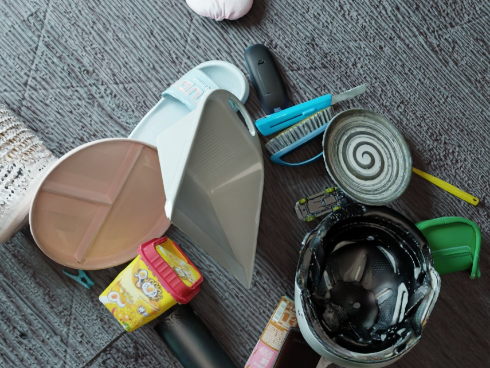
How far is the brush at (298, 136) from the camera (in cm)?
91.5
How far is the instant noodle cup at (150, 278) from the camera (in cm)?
84.8
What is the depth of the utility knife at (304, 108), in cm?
93.4
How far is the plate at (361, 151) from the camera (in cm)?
90.8
